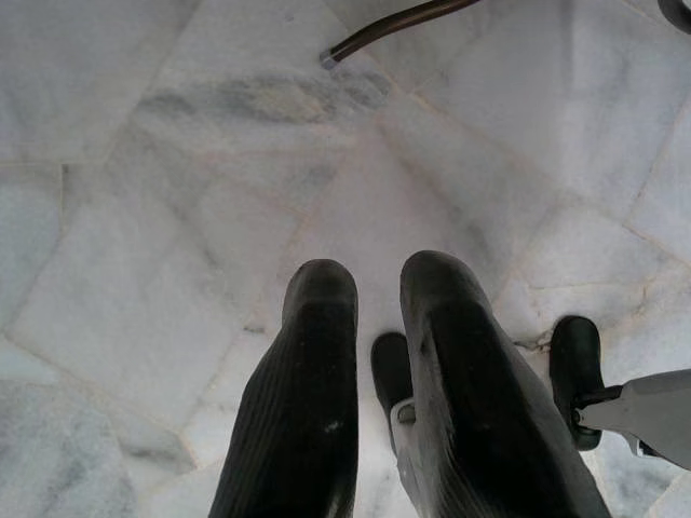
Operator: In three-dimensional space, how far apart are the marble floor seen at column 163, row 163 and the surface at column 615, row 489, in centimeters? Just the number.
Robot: 85.0
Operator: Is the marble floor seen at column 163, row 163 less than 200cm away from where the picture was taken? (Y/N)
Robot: Y
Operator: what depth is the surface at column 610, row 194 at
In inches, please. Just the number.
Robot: 26.6
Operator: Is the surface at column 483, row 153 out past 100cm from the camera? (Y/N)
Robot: N
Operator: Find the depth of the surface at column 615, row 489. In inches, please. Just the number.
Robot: 26.1
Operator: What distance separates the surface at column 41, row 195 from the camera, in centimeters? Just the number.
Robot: 69.0
